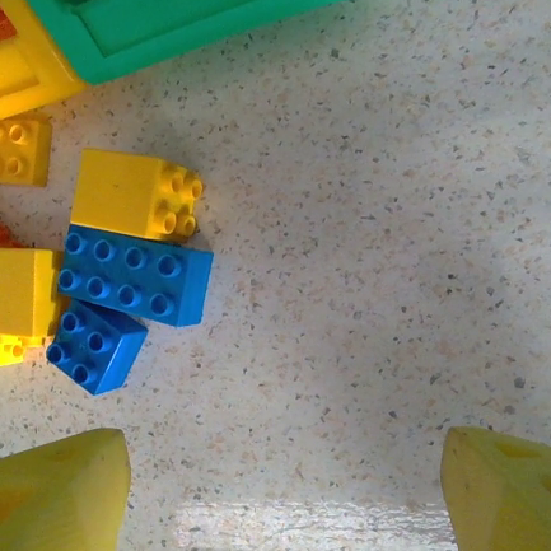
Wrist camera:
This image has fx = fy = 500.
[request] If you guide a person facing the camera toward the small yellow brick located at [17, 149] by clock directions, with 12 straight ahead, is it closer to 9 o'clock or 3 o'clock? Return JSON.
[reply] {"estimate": "3 o'clock"}
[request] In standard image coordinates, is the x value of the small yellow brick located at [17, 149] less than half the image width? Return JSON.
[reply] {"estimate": "yes"}
